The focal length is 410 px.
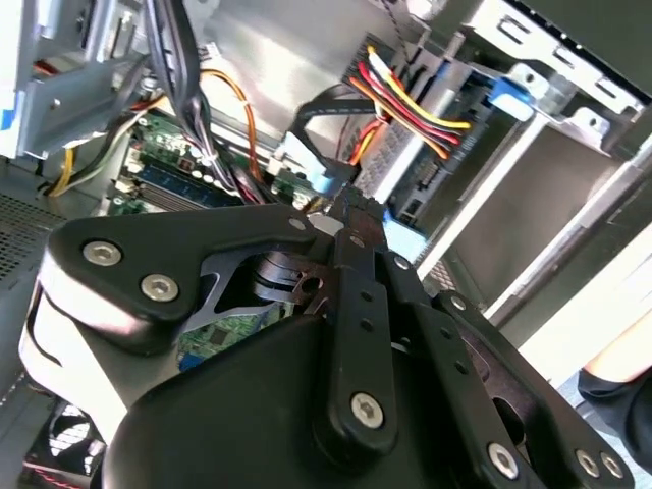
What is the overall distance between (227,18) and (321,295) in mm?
258

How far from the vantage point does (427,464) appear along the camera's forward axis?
67 mm

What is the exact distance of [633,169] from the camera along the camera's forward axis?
0.168 m

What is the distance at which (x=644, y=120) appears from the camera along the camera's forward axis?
157mm

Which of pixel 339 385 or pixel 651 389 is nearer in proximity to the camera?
pixel 339 385

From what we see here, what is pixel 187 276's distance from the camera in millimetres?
78

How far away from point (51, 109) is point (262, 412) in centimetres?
17.8

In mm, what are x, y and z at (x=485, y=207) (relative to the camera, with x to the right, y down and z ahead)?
(114, -25, 285)

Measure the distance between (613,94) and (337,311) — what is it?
14.5cm

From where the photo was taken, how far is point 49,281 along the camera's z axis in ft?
0.221

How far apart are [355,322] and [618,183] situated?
15.5 cm

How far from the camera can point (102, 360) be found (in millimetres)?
66

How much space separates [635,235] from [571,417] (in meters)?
0.128

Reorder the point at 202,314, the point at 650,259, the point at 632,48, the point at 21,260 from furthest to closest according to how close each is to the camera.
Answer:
1. the point at 650,259
2. the point at 21,260
3. the point at 632,48
4. the point at 202,314

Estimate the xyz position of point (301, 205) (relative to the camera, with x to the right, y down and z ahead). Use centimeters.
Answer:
(-1.9, -3.1, 34.0)

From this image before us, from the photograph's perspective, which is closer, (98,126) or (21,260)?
(98,126)

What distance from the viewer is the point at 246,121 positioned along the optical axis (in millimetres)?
314

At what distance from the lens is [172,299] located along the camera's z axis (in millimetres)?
71

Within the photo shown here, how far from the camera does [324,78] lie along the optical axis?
303mm

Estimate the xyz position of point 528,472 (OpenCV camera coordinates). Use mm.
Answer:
(34, 38, 66)

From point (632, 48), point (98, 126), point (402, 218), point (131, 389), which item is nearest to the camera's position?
point (131, 389)

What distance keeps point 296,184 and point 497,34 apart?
0.707ft

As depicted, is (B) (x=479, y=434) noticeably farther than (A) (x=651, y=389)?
No
